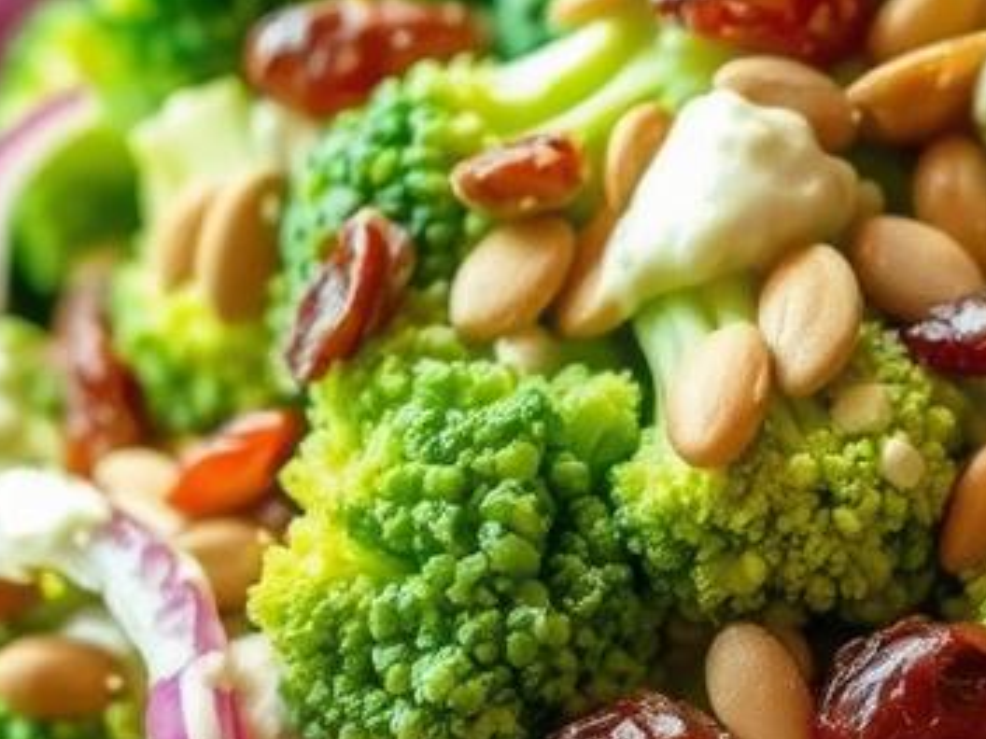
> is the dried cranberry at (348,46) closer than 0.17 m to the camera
nope
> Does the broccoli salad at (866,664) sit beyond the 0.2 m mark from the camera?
yep
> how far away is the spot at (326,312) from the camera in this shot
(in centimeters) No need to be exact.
Somewhere near 38 cm.
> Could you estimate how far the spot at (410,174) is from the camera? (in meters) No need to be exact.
About 0.38 m.
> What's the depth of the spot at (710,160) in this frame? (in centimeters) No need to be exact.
Around 37 cm.
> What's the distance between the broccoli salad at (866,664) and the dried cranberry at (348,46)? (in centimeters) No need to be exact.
They're about 7 cm apart.
